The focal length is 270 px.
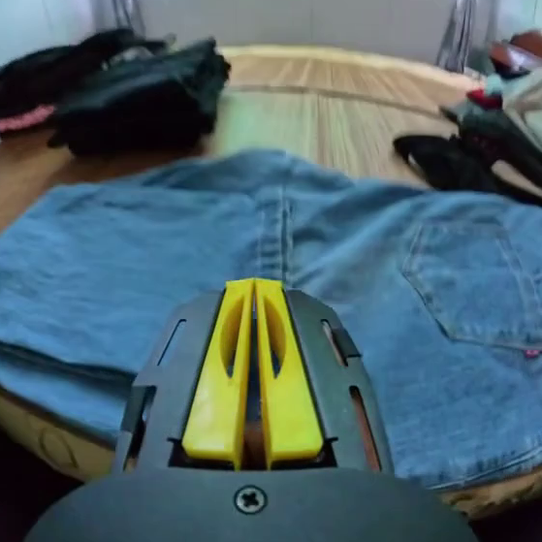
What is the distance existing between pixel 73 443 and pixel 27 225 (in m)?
0.308

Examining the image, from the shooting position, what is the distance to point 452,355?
0.622 feet

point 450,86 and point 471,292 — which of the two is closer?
point 471,292

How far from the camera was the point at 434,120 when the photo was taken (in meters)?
0.611

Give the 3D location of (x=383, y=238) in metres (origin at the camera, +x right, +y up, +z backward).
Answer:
(0.117, 0.036, -0.270)

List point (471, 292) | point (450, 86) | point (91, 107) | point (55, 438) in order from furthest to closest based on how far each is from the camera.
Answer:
1. point (450, 86)
2. point (91, 107)
3. point (471, 292)
4. point (55, 438)

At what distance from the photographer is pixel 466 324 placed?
20.7 cm

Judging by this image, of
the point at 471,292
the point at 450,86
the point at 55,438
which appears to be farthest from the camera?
the point at 450,86

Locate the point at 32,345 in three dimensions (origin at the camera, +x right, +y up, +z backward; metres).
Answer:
(-0.223, -0.064, -0.187)

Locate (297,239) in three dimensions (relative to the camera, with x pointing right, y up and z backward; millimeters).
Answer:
(26, 32, -272)

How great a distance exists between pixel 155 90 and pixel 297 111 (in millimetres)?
317

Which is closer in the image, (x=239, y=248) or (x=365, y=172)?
(x=239, y=248)

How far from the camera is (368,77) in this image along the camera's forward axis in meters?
0.870

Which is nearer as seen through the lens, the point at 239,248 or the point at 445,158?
the point at 239,248

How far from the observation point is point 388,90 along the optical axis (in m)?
0.756

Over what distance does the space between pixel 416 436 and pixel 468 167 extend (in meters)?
0.458

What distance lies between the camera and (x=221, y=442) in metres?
0.057

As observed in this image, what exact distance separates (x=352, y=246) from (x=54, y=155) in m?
0.716

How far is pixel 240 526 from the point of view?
36 millimetres

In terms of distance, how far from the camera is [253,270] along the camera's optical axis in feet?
0.821

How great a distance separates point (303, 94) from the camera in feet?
2.155

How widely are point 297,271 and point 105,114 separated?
463 millimetres

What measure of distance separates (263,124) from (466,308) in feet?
1.611
